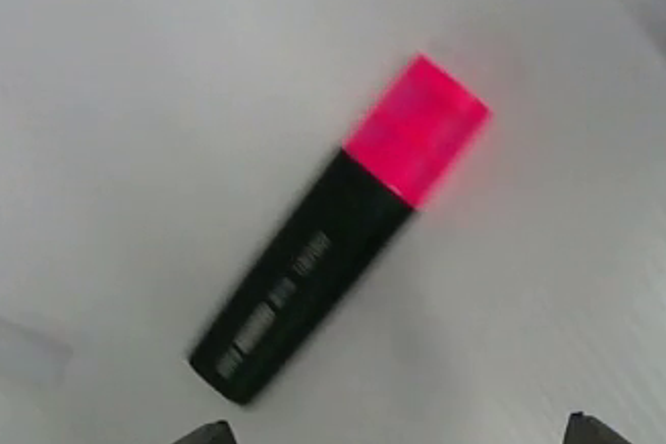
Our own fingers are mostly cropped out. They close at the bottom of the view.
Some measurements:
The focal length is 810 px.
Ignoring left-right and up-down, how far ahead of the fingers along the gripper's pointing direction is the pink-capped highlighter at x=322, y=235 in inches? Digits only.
2.9

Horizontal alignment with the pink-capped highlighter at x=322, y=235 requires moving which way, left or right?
left

